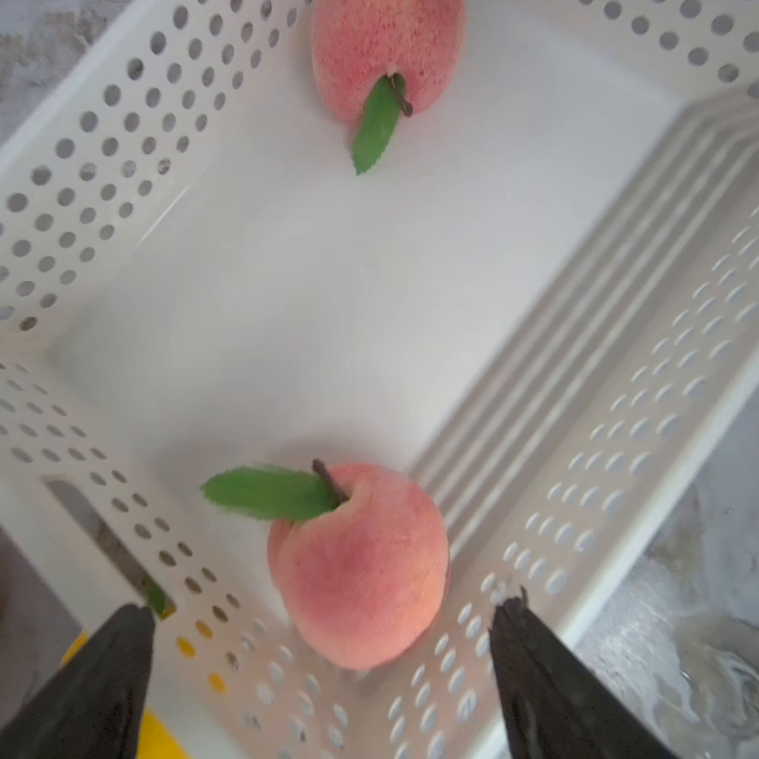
- Along the tool's pointing axis, how far past the tip is the pink peach at column 360, row 565? Use centimeters. Tell me briefly.
- Roughly 4.2cm ahead of the tips.
- How far is the white basket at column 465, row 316 from where the picture was taken? Use centimeters. Tell me briefly.
- Somewhere near 22.3cm.
- Which way must you shift to be aligned with the white basket: left or right? Tell me briefly.
- Easy: right.
- From the wrist camera's point of view, how high or low is the white basket relative to the gripper's aim? Use centimeters. Answer in a sentence.
- I'd say 0.6cm up.
